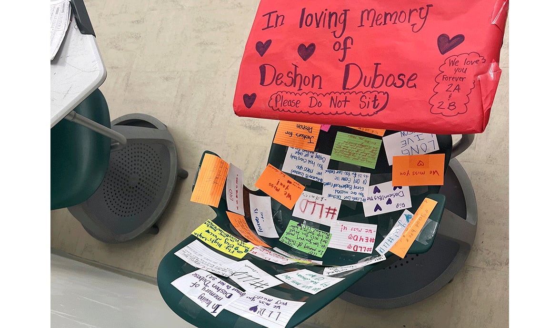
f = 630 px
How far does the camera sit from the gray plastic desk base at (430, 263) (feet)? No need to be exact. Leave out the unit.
5
